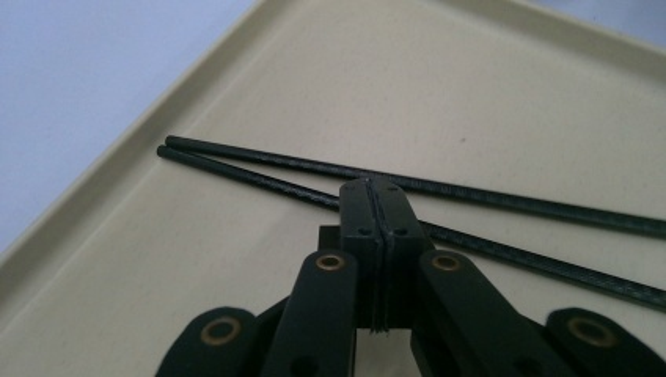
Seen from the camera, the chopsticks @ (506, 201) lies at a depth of 111 mm.
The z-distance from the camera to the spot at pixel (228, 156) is 123 mm.
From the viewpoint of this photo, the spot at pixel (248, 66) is 138 mm away.
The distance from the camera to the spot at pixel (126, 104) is 136 mm.
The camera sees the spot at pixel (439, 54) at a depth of 138 mm.
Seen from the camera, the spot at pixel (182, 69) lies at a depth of 142 mm.
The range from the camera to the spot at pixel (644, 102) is 126 mm.
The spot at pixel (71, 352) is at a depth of 101 mm.
